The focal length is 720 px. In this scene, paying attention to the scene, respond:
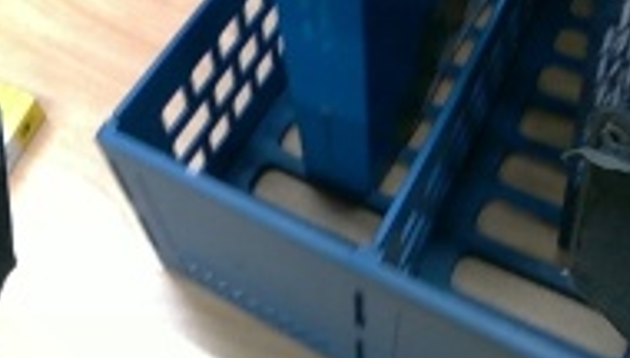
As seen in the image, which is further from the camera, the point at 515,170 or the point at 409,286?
the point at 515,170

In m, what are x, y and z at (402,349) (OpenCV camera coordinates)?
(0.023, 0.046, 0.207)

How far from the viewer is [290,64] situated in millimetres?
231

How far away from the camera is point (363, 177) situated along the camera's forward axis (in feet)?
0.892

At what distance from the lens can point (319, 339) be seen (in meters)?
0.243

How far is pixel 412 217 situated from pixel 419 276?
2.10 inches

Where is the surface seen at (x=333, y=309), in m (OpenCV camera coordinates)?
(0.004, 0.036, 0.211)

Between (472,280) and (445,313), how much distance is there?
10.1 cm

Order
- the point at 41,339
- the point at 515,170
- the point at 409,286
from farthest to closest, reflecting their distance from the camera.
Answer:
the point at 515,170 > the point at 41,339 > the point at 409,286

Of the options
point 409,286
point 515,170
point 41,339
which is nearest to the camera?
point 409,286

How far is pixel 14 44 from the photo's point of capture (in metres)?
0.338

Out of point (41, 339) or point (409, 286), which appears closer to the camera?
point (409, 286)

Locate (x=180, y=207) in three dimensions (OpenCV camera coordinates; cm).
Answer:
(-4.0, 0.8, 21.2)

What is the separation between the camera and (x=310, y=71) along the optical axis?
0.231 m

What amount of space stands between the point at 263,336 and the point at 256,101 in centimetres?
9.1

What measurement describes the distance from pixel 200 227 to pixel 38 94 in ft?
0.495

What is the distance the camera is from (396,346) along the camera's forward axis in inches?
8.14

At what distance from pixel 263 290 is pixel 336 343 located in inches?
1.10

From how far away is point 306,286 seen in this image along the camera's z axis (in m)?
0.209

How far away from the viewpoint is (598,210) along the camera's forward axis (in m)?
0.084

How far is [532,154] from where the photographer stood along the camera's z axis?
0.954ft

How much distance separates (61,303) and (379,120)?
0.450 ft
